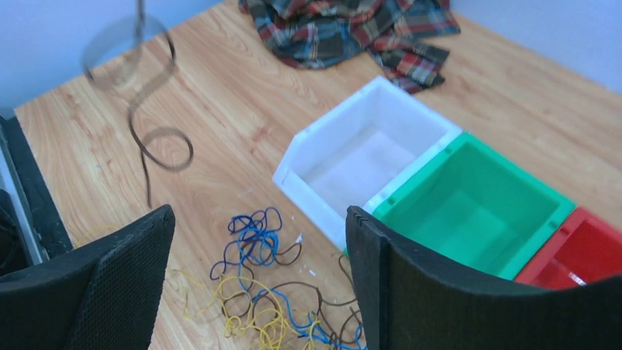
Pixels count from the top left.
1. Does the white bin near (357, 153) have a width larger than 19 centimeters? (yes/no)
no
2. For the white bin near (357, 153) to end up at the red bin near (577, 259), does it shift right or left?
right
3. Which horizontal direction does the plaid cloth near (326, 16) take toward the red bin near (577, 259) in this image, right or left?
right
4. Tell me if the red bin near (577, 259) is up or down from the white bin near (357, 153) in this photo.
down
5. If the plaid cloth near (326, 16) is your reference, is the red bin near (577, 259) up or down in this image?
down
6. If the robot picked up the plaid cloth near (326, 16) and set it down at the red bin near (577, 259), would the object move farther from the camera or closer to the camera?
closer
